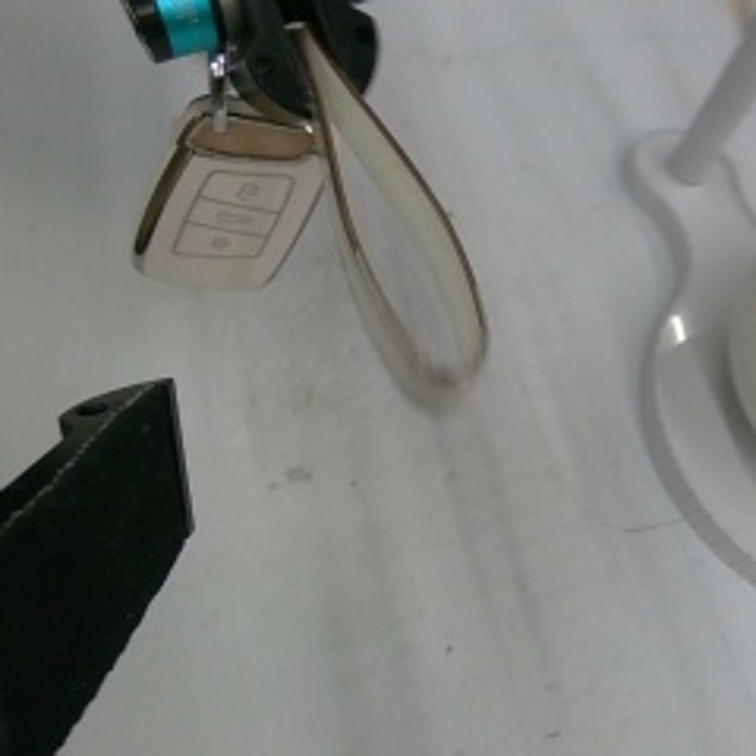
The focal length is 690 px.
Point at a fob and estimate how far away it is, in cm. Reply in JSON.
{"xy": [240, 177], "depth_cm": 18.0}
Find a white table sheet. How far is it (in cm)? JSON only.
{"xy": [452, 590], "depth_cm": 24.8}
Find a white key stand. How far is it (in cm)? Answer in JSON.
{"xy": [751, 511], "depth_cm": 26.8}
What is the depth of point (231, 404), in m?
0.27
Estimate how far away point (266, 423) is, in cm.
26.5
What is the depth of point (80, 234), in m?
0.29
